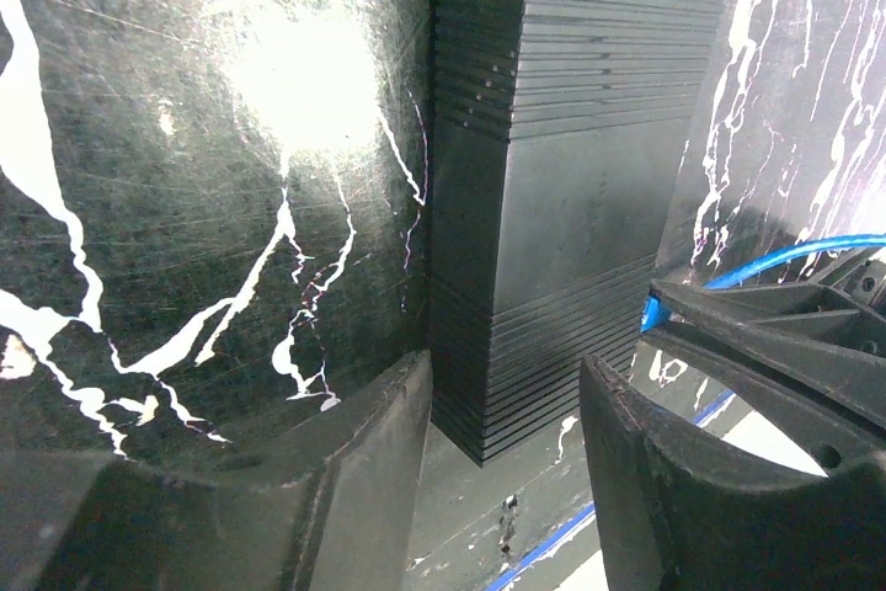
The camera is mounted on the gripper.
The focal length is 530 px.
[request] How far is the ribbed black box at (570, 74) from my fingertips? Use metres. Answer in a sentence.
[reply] Measured at the fingertips, my distance to the ribbed black box at (570, 74) is 0.08 m.
